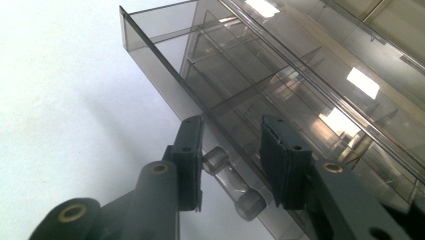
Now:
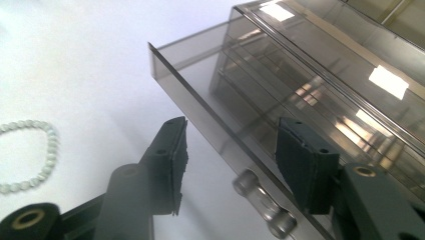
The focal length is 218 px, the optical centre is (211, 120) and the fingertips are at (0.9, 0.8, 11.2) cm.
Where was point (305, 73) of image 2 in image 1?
[281, 67]
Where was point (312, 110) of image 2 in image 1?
[285, 103]
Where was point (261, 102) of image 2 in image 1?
[234, 93]
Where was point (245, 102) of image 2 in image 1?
[217, 91]
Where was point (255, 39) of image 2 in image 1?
[226, 24]
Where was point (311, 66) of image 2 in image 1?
[289, 61]
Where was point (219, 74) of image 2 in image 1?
[188, 60]
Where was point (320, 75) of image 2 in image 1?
[297, 70]
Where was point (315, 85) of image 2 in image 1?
[291, 79]
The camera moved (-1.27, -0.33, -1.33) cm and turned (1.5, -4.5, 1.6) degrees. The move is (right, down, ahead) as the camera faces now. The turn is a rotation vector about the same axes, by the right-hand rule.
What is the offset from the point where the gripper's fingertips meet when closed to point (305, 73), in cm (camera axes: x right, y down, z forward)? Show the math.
Match in image 1: (281, 67)
Lens distortion: small
Corrected for the turn = (281, 67) rotated by (-1.5, 4.5, -1.6) degrees = (298, 69)
Shift in x = 298 - 305 = -7 px, too small to triangulate
Depth ≈ 15.0 cm
Right of the camera = (x - centre x) × depth / focal length = (305 - 211) × 15.0 / 218 = 6.5 cm
Down from the camera = (y - centre y) × depth / focal length = (73 - 120) × 15.0 / 218 = -3.2 cm
Offset = (right, down, depth) - fingertips = (6.5, -3.2, 15.0) - (0.9, 0.8, 11.2) = (5.6, -4.0, 3.8) cm
Is that point where the fingertips would close? no
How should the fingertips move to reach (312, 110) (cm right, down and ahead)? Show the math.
Match in image 1: (285, 103)
Lens distortion: small
Corrected for the turn = (285, 103) rotated by (-1.5, 4.5, -1.6) degrees = (304, 106)
Shift in x = 304 - 312 = -8 px, too small to triangulate
Depth ≈ 15.7 cm
Right of the camera = (x - centre x) × depth / focal length = (312 - 211) × 15.7 / 218 = 7.3 cm
Down from the camera = (y - centre y) × depth / focal length = (110 - 120) × 15.7 / 218 = -0.7 cm
Offset = (right, down, depth) - fingertips = (7.3, -0.7, 15.7) - (0.9, 0.8, 11.2) = (6.4, -1.5, 4.5) cm
Is that point where the fingertips would close? no
